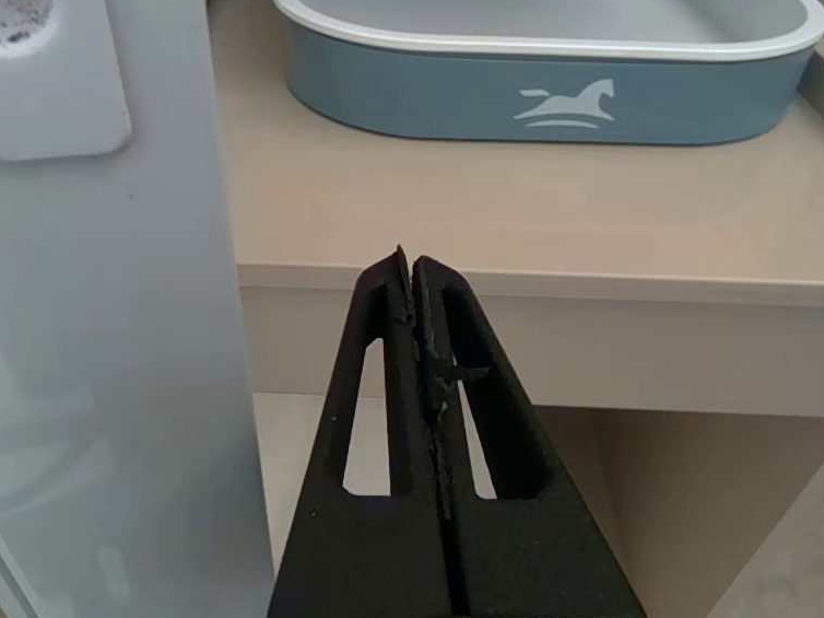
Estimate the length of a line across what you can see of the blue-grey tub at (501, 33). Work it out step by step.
Actual size ≈ 30.4 cm
Opposite edges: (293, 33), (823, 33)
Size in pixels = 823 - 293 = 530 px
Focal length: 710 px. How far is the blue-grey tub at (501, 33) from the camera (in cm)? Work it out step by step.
Distance = focal length * actual size / size in pixels = 710 * 30.4 / 530 = 40.7 cm
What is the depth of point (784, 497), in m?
0.482
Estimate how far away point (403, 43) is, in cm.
38.4
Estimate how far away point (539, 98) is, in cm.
39.8
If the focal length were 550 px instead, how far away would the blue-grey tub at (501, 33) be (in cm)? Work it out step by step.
Distance = focal length * actual size / size in pixels = 550 * 30.4 / 530 = 31.5 cm
